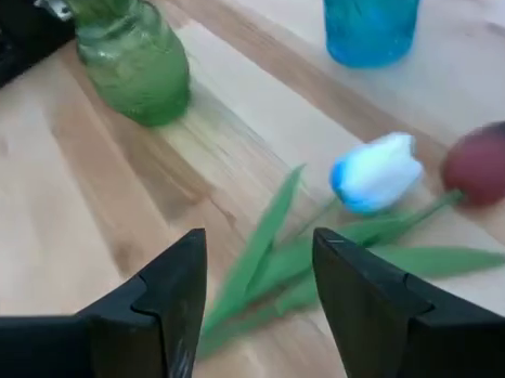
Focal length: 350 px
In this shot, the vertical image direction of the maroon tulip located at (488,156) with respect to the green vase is down.
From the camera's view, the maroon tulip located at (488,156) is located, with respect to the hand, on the right.
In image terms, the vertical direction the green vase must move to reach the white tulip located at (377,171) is down.
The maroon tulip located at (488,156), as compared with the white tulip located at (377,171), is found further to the right in the image.
